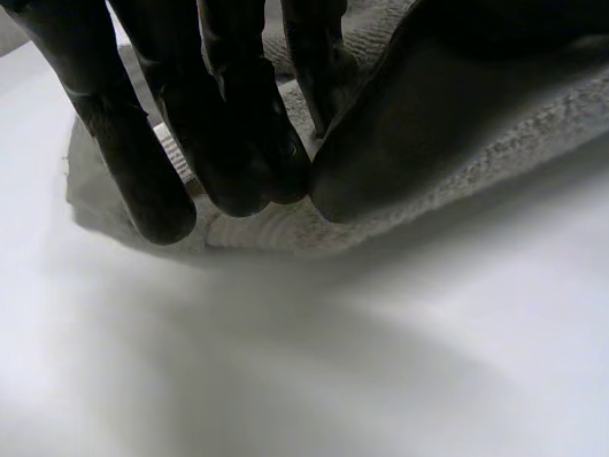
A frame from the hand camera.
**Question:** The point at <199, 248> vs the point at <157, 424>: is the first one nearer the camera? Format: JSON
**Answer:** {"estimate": false}

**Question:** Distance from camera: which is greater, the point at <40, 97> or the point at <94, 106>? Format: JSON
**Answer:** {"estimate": "point at <40, 97>"}

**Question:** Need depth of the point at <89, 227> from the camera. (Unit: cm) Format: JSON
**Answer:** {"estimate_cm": 26.0}

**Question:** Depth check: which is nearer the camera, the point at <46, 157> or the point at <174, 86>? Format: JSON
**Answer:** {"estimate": "point at <174, 86>"}

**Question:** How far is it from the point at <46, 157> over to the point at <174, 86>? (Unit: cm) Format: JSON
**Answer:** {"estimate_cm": 26.3}

